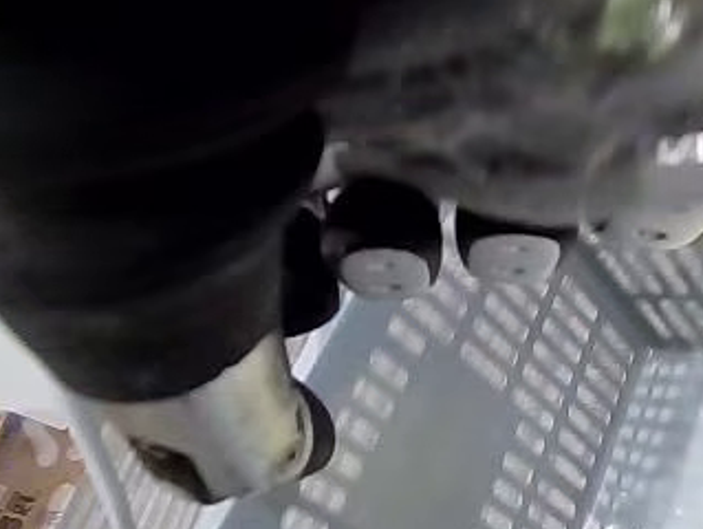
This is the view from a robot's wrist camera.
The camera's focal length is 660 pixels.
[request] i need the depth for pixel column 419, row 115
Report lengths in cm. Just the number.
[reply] 7.7
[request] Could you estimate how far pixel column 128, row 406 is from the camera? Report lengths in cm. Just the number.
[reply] 7.5
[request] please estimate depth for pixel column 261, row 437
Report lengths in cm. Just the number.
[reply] 9.0
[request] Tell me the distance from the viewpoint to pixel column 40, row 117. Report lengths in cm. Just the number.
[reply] 5.0
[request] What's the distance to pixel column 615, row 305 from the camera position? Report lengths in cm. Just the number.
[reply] 31.7
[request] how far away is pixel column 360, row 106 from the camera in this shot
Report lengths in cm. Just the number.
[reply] 7.3
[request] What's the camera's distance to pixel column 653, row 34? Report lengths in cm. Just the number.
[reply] 6.5
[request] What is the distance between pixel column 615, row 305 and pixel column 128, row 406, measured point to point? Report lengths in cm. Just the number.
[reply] 28.6
